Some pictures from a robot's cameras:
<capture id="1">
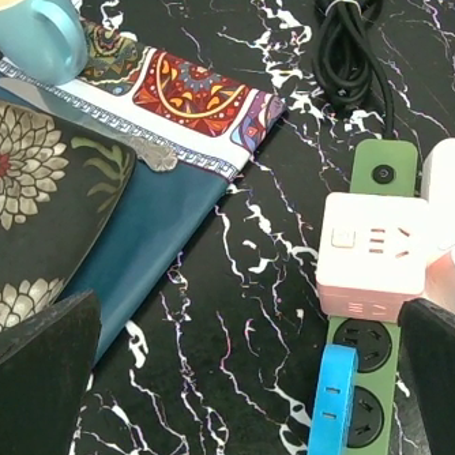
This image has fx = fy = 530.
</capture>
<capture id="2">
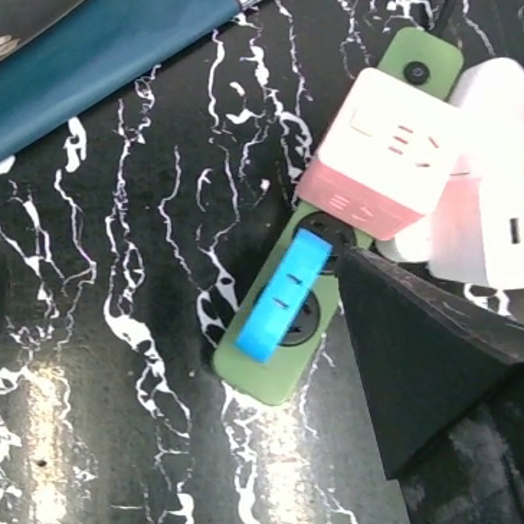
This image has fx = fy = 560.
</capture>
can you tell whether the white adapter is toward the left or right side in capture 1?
right
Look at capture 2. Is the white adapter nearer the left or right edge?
right
